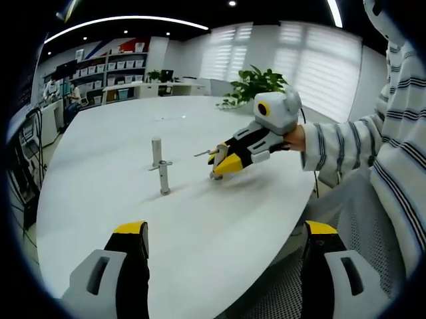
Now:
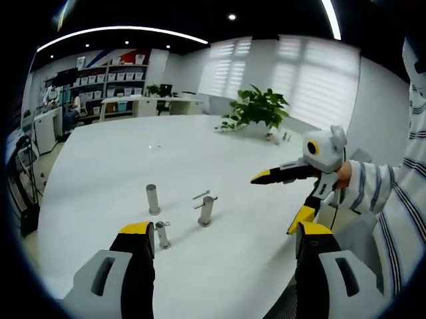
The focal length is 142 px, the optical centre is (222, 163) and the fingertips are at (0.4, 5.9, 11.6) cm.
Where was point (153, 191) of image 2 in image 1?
[158, 143]
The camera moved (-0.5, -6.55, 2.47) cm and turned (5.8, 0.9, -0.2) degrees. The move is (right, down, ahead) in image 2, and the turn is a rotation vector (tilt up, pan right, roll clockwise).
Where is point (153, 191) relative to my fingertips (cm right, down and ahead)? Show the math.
In image 1: (158, 143)
Lens distortion: too large to triangulate
Depth ≈ 22.7 cm
Right of the camera ≈ -12.3 cm
Down from the camera ≈ 5.0 cm
From the fingertips = (right, down, depth) − fingertips = (-12.3, 5.0, 22.7) − (0.4, 5.9, 11.6) = (-12.7, -0.9, 11.1) cm
Would closing now pinch that exact spot? no
